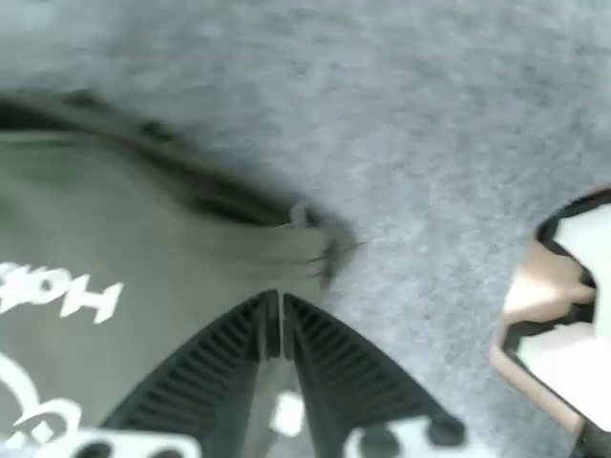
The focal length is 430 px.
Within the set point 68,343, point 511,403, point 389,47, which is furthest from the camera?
point 511,403

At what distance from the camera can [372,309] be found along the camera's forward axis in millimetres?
198

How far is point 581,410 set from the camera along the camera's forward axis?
0.627ft

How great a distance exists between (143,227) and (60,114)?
0.173 ft

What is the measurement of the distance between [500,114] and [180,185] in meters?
0.132

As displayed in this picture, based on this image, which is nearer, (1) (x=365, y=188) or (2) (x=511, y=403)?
(1) (x=365, y=188)

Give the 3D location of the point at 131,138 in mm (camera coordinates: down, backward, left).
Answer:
(-36, -172, 69)

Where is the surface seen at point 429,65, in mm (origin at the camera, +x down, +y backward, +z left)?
(-64, -166, -48)

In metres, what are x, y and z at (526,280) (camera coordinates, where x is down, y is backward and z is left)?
(0.022, -0.193, -0.099)

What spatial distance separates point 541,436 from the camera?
0.703 ft

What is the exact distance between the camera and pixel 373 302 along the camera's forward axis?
0.197m

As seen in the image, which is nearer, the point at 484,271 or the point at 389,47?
the point at 389,47

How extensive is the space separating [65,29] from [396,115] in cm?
13.4

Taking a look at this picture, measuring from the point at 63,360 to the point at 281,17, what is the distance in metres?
0.169

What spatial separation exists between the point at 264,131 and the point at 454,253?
0.097 m

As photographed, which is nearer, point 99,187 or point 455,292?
point 99,187

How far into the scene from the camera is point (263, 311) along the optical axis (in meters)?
0.121

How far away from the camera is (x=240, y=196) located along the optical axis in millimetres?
181

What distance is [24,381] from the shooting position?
187mm

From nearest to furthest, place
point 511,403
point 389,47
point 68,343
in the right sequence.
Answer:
point 389,47, point 68,343, point 511,403

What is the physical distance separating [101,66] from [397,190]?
12.9cm

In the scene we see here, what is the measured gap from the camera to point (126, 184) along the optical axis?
0.175 metres

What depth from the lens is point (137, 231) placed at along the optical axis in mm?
179
